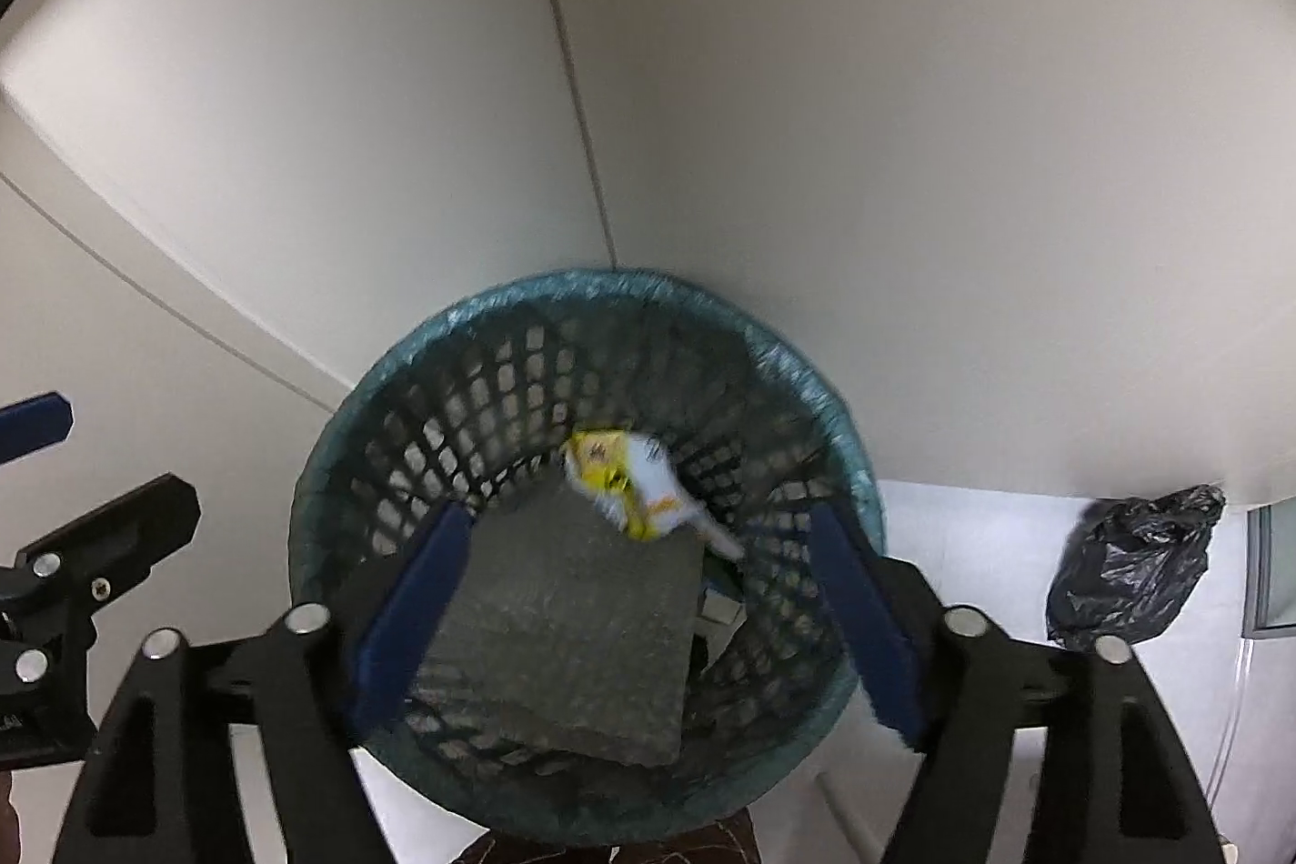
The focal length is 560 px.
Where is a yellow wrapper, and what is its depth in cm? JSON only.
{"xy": [631, 477], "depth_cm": 37.7}
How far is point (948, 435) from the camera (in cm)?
44.3
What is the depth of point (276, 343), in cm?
55.5
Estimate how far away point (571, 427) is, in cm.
39.4
